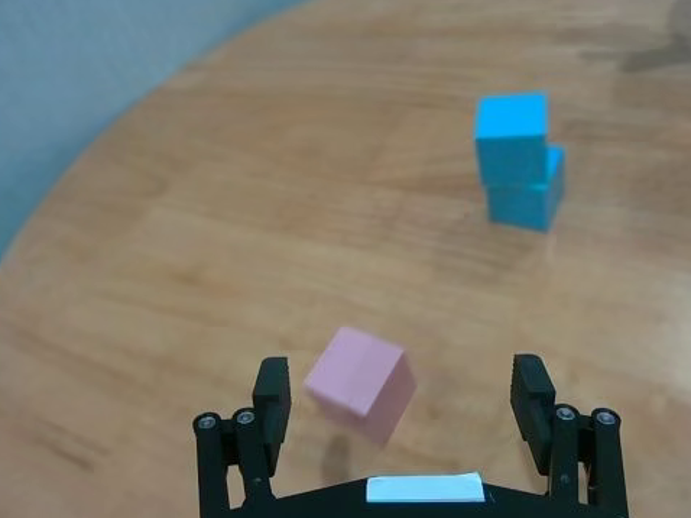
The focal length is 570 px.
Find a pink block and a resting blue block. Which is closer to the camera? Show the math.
Pink block: at (363, 384), depth ≈ 21.2 cm
Resting blue block: at (511, 123), depth ≈ 24.7 cm
Depths: 21.2 < 24.7
Answer: pink block
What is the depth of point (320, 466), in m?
0.23
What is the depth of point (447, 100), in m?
0.37
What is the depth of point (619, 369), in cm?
22.3
